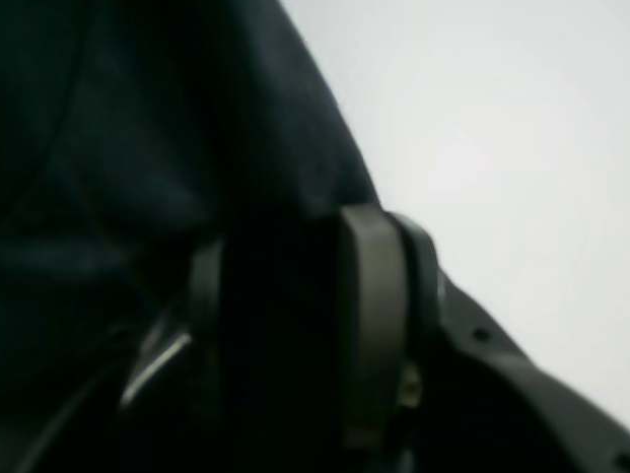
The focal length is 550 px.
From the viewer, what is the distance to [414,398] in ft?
0.299

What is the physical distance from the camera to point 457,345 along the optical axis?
3.20 inches

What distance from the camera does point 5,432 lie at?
6.1 centimetres

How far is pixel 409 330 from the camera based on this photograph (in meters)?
0.089

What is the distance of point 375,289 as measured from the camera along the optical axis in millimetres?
89

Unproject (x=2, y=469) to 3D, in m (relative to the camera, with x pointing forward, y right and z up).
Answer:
(0.055, -0.033, -0.024)

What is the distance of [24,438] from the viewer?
0.060m

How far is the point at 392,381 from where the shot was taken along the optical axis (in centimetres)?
9.0

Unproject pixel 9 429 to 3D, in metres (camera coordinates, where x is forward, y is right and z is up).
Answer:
(0.062, -0.035, -0.022)

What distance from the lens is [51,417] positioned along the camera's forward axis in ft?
0.210

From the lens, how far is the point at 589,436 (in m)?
0.062
